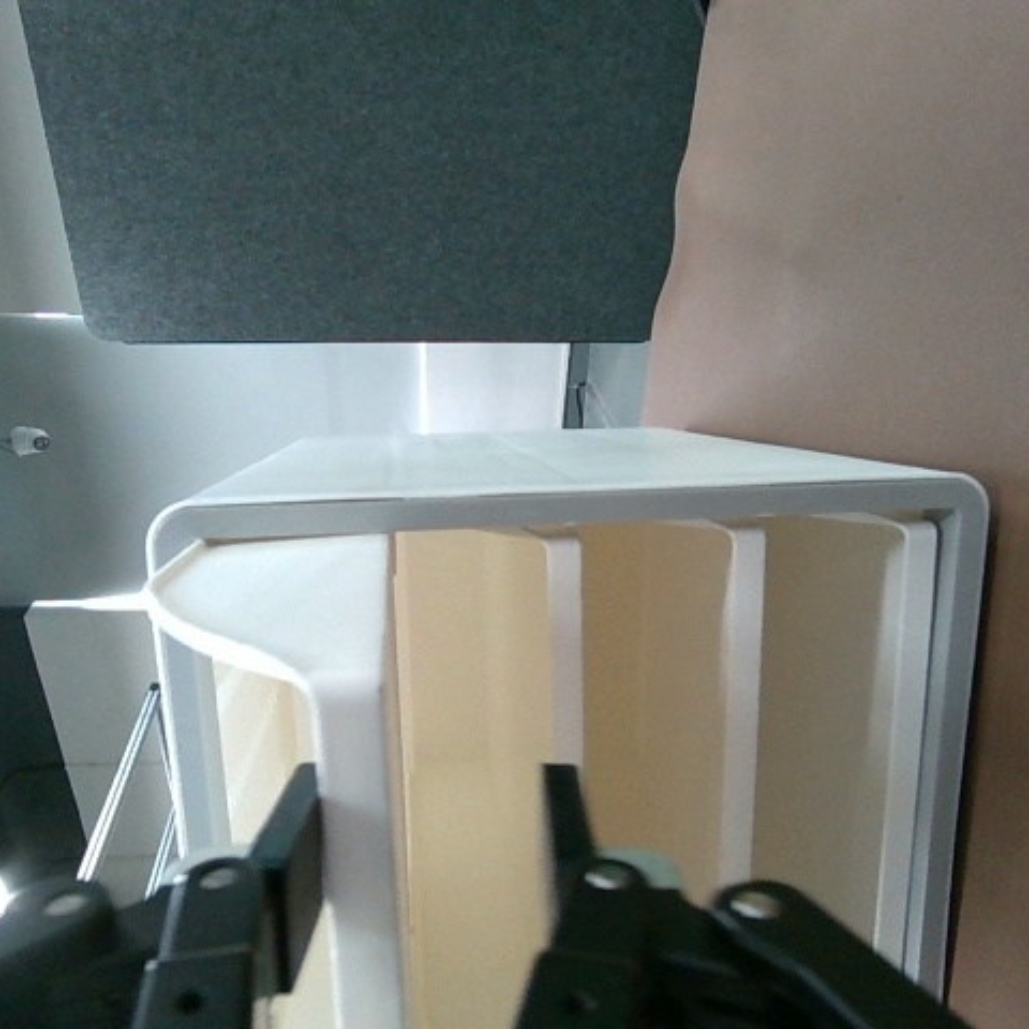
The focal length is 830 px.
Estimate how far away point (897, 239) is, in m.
0.358
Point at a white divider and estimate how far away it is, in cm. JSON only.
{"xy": [852, 577], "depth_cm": 32.2}
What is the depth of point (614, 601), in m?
0.316
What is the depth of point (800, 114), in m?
0.441
